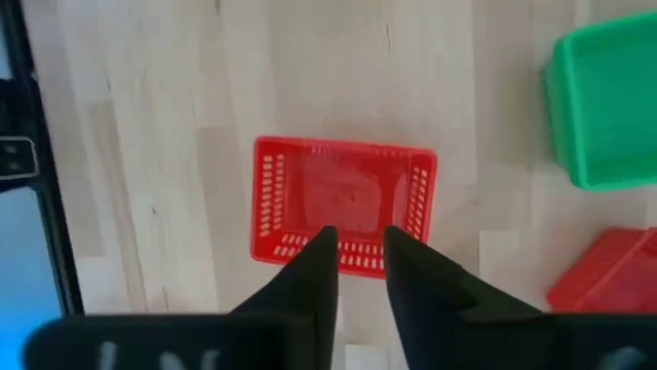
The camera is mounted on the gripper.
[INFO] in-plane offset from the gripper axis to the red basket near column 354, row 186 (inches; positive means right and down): [0.6, 2.4]
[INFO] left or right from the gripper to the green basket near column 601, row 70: right
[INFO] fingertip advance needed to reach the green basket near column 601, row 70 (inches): 7.4
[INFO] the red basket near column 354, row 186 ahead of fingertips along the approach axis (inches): 8.2
